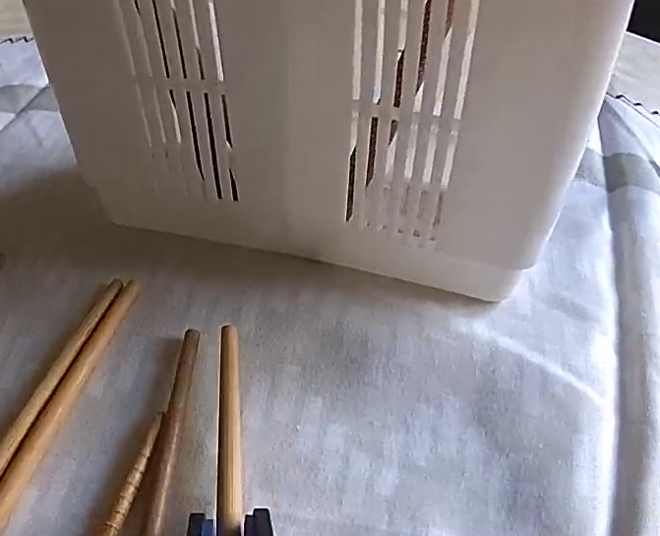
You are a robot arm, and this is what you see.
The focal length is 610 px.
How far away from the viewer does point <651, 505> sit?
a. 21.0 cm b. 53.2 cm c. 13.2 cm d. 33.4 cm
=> c
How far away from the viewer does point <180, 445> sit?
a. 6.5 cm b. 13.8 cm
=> b
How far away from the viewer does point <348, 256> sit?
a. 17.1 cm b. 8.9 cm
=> a
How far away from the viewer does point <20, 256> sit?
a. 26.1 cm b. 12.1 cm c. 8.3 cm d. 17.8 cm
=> d
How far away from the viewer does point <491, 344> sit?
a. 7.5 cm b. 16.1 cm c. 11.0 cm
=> b
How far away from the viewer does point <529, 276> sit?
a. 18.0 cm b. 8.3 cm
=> a
